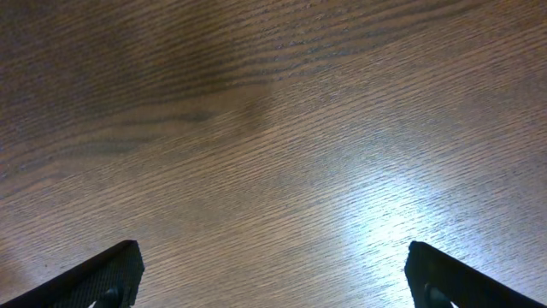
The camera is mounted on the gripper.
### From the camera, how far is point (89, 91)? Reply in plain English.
Point (89, 91) is at a depth of 163 millimetres.

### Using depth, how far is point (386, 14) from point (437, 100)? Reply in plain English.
The direct distance between point (386, 14) and point (437, 100) works out to 60 millimetres.

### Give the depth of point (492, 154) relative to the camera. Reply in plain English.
The z-distance from the camera to point (492, 154) is 177 millimetres.

